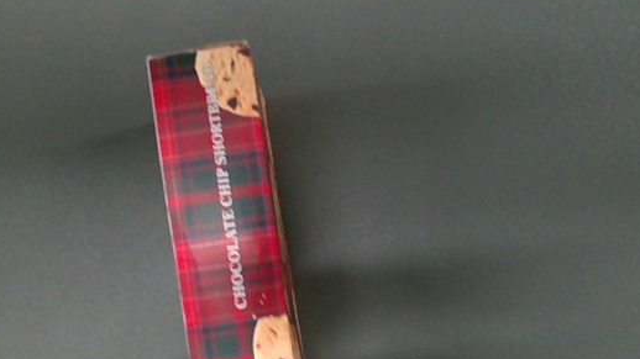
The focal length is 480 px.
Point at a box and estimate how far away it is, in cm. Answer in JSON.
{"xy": [209, 104], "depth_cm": 16.3}
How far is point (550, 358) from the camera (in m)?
0.26
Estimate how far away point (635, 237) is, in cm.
26.0
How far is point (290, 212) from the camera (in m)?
0.27
